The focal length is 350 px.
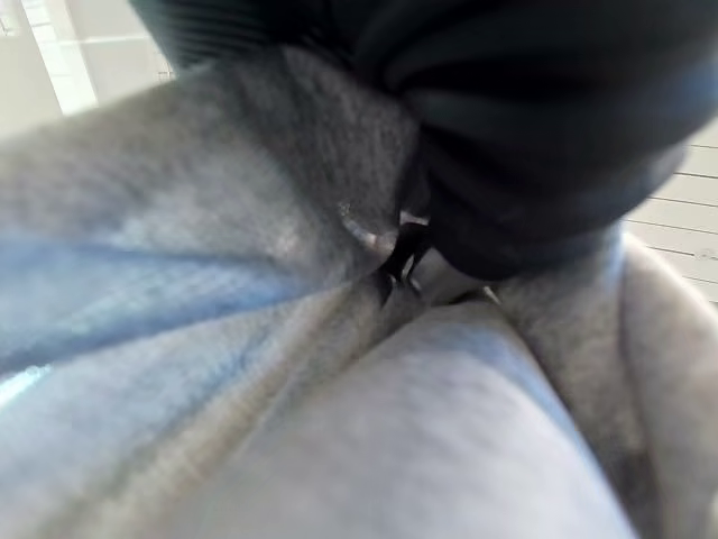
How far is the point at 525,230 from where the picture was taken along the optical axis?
6.6 centimetres

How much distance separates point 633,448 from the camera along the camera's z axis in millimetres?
66

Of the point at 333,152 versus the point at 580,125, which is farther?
the point at 333,152

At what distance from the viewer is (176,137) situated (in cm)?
6.3

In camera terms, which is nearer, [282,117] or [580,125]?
[580,125]

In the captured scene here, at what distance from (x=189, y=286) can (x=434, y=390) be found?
4.7 cm

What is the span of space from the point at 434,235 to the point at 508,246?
15 mm

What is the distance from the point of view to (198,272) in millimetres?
64

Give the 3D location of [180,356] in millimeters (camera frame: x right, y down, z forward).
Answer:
(-33, 12, 62)

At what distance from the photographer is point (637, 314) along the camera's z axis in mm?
67

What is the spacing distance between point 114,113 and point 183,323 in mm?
37

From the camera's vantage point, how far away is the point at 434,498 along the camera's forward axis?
0.147 ft

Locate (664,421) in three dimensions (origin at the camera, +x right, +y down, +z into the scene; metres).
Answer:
(0.052, 0.023, 0.061)

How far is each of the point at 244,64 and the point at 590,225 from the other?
0.230ft

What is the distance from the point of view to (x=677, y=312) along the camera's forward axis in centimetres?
6.3

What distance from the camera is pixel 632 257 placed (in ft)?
0.228

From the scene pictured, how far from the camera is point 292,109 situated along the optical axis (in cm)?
6.9

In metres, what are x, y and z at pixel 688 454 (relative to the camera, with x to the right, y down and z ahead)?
(0.053, 0.027, 0.057)

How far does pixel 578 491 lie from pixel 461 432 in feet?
0.063

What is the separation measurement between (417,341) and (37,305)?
63 millimetres
